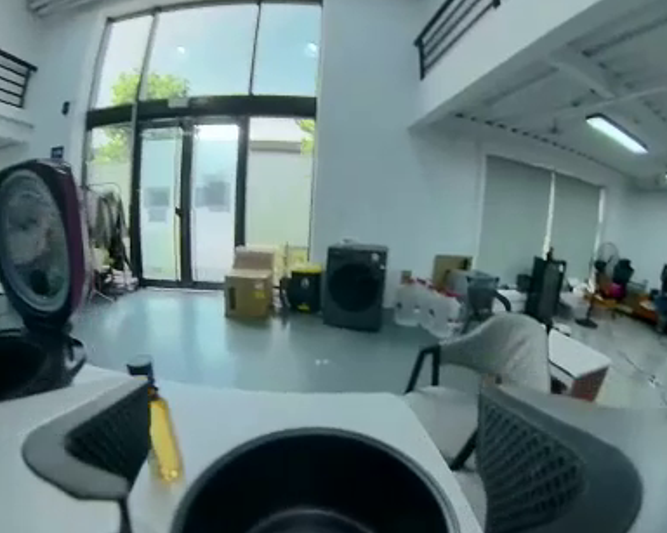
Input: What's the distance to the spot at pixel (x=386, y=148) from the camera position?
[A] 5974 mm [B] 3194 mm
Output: [B]
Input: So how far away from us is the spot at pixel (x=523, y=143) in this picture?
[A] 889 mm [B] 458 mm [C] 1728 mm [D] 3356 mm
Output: [D]
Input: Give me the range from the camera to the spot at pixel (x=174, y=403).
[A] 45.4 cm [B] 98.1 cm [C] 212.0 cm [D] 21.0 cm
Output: [A]
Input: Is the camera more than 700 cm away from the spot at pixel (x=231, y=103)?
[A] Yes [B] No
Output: [B]
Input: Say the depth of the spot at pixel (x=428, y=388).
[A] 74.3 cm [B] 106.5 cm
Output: [B]
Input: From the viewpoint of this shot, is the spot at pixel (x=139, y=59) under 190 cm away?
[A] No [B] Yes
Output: [A]
